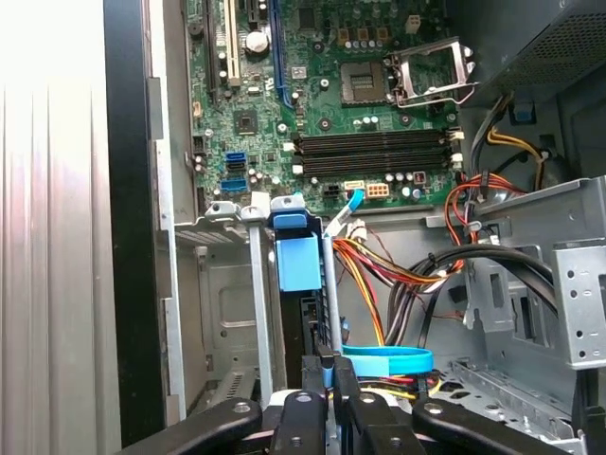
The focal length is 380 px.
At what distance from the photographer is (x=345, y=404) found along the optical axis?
12.2 cm

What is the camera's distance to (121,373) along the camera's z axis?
6.52 inches

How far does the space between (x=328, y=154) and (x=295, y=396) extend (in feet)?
0.844

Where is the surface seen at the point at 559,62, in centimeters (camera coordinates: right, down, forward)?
(20.1, -13.4, 29.1)

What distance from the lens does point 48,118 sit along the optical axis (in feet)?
1.156

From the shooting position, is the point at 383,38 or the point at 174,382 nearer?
the point at 174,382

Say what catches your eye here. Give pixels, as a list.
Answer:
- blue rail [328,372]

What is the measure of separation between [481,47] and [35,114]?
0.411 m

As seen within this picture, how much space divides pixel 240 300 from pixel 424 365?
0.596 ft

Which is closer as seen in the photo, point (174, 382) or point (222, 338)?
point (174, 382)

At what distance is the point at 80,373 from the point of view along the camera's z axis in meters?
0.332

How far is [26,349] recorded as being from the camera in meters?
0.332

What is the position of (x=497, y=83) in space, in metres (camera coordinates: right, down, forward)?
(0.168, -0.128, 0.321)

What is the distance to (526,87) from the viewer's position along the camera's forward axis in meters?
0.333

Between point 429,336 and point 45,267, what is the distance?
0.359 meters

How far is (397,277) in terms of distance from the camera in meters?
0.281

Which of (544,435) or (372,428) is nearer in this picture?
(372,428)

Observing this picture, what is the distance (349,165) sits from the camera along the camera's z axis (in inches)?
13.38
